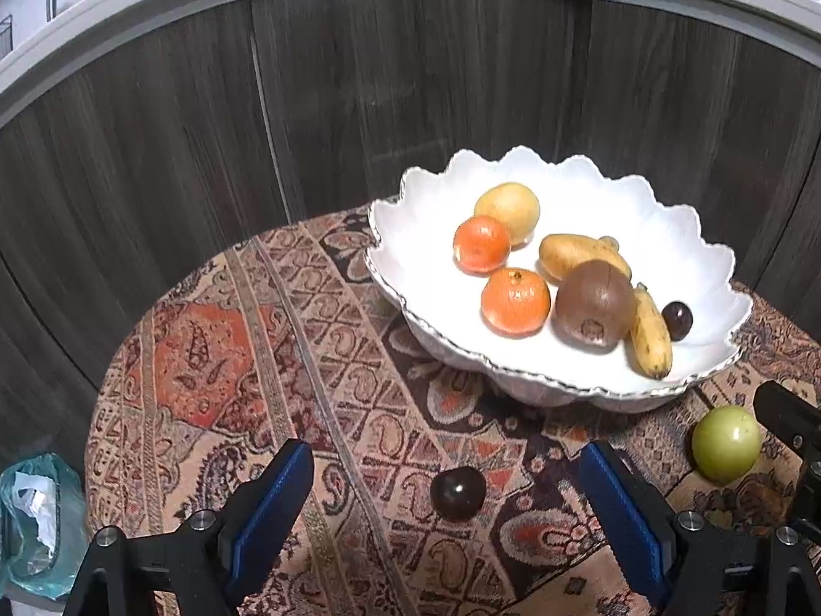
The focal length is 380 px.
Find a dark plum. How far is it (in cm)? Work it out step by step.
Location: (458, 492)
Edge pixels: (431, 501), (486, 488)
Apparent size = sqrt((486 - 431)**2 + (501 - 488)**2) = 57 px
Physical size ~ 2.8 cm
Depth = focal length * physical size / apparent size = 380 * 2.8 / 57 = 18.7 cm
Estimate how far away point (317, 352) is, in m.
0.256
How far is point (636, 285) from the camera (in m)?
0.296
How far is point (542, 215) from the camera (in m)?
0.340
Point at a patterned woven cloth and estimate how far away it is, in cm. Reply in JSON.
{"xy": [217, 354], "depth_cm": 25.2}
